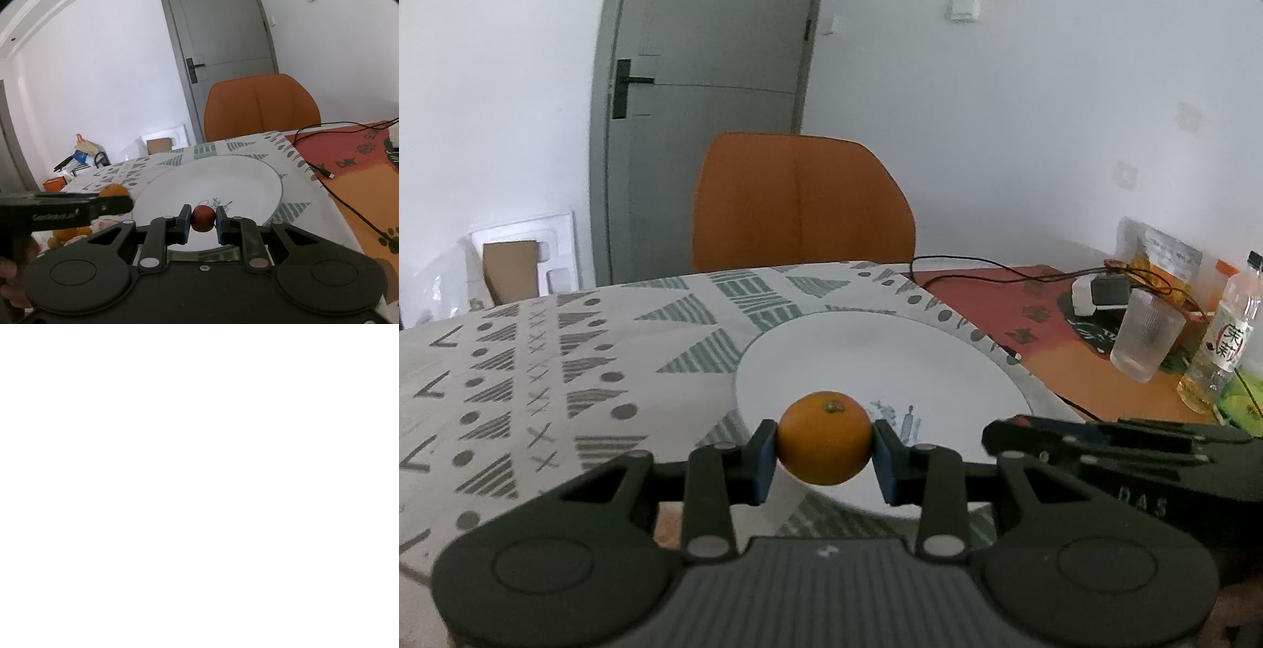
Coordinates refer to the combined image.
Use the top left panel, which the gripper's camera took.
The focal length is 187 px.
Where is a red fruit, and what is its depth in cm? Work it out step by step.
Location: (203, 219)
Endpoints: (201, 232), (205, 205)
Span in pixels = sqrt((205 - 201)^2 + (232 - 205)^2) = 27 px
True span: about 1.8 cm
Depth = focal length * true span / span in pixels = 187 * 1.8 / 27 = 12.5 cm
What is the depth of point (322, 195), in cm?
20.8
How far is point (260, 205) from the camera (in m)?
0.21
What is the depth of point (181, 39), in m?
1.31
